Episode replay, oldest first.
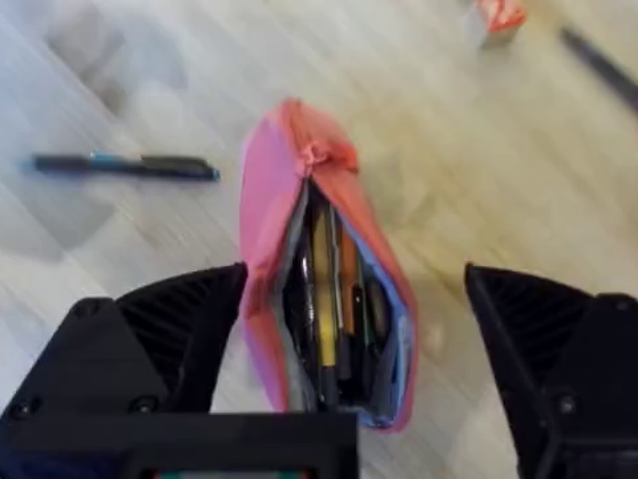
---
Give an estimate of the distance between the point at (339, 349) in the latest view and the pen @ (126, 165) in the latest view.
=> 206 millimetres
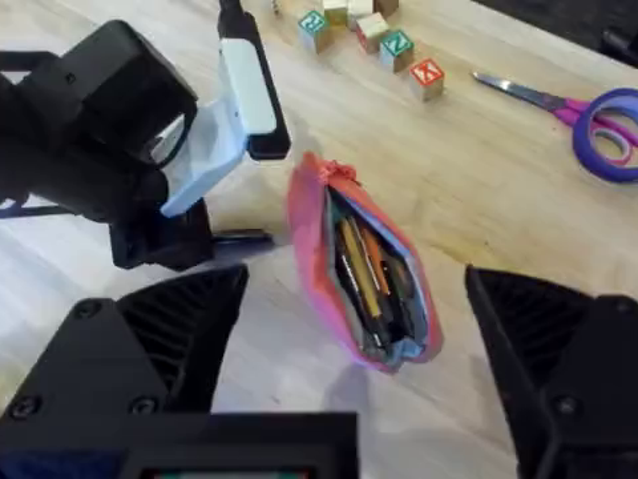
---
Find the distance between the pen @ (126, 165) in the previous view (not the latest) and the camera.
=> 369 millimetres
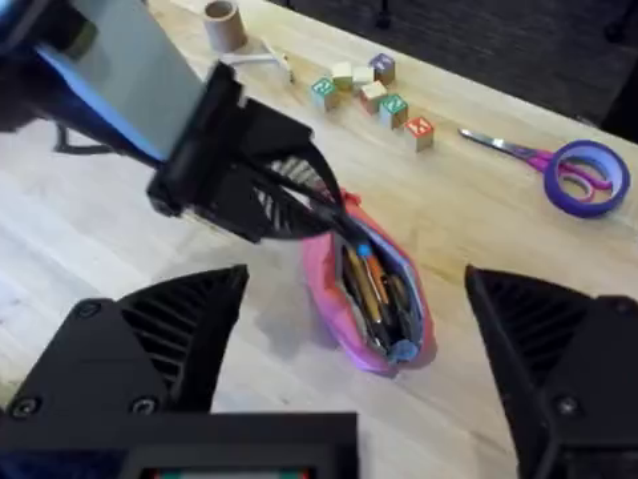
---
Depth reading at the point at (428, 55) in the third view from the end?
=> 379 millimetres
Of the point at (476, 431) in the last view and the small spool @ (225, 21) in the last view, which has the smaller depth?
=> the point at (476, 431) in the last view
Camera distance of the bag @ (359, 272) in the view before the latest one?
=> 467 millimetres
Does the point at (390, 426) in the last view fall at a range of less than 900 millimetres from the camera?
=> yep
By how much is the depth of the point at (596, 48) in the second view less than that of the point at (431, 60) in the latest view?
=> 436 millimetres
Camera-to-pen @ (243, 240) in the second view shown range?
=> 526 millimetres
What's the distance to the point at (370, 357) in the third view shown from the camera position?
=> 493 millimetres
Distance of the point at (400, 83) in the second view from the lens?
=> 577 millimetres
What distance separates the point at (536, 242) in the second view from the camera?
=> 493 millimetres
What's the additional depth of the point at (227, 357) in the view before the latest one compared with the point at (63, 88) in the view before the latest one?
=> 193 millimetres
